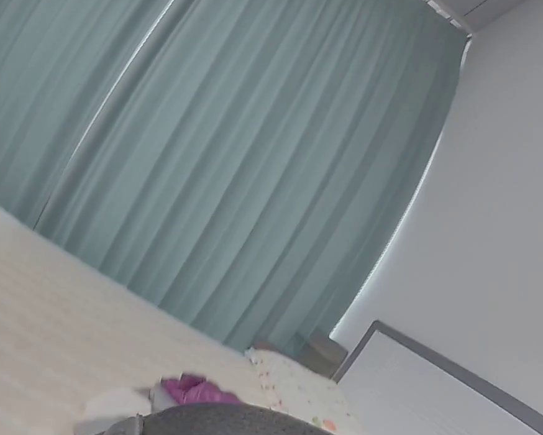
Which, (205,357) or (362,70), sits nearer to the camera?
(205,357)

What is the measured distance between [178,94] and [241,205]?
652mm

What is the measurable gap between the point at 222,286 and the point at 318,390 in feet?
2.353

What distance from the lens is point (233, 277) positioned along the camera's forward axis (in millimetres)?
1635

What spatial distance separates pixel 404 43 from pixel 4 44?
7.774 feet

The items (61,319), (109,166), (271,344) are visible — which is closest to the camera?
(61,319)

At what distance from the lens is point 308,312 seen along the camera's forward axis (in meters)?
1.789

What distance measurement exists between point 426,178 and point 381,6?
1.081 metres

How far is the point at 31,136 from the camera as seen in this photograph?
1.349m

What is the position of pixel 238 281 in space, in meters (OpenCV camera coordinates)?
(-0.159, 0.324, 1.643)

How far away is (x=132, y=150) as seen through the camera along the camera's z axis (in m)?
1.495

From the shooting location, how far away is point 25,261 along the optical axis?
0.774 meters

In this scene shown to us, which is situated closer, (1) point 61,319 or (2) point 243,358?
(1) point 61,319

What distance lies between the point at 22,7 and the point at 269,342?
2.434 m

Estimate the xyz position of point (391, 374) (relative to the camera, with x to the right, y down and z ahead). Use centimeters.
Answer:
(50.3, 58.4, 121.2)

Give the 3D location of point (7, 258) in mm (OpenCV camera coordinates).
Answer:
(-745, 104, 706)

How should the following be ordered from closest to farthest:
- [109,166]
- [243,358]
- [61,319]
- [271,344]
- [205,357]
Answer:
1. [61,319]
2. [205,357]
3. [243,358]
4. [109,166]
5. [271,344]

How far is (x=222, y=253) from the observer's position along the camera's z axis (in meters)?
1.613

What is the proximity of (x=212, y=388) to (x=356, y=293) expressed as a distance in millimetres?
1439

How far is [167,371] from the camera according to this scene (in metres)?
0.741

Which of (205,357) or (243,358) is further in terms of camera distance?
(243,358)

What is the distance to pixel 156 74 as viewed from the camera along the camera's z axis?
1536 mm

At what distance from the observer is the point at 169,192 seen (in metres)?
1.541
